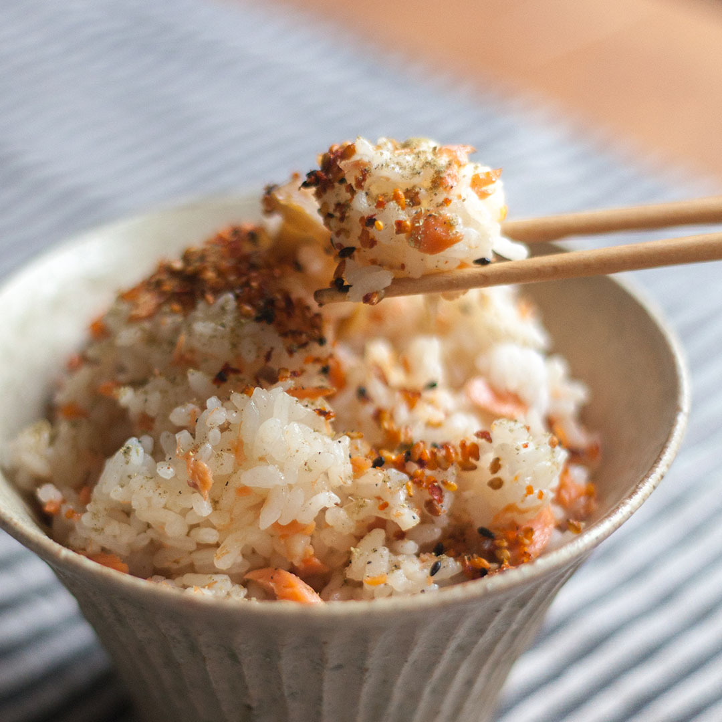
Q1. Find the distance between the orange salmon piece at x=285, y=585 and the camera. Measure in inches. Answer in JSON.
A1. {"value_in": 8.7}

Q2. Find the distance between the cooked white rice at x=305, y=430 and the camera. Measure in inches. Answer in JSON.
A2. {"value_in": 9.0}

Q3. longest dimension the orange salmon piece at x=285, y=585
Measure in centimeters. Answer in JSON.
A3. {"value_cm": 1.4}

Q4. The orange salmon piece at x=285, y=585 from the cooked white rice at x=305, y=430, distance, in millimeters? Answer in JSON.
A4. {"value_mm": 28}

